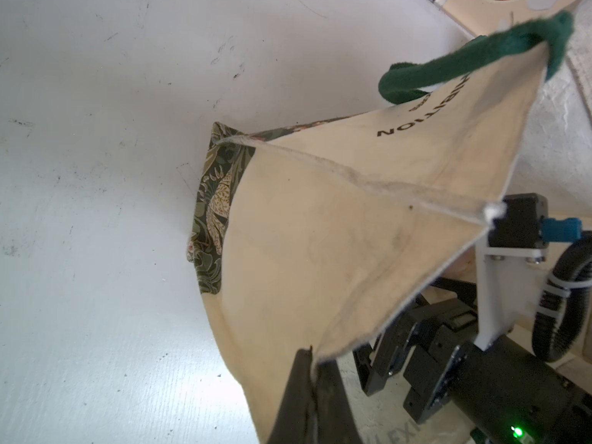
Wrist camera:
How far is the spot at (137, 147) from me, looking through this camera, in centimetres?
24.9

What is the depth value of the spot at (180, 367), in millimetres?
248

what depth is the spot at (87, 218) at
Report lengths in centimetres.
23.3

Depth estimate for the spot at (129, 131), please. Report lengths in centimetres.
24.8

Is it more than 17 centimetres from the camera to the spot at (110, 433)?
yes

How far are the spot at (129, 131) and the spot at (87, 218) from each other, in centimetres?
8.0

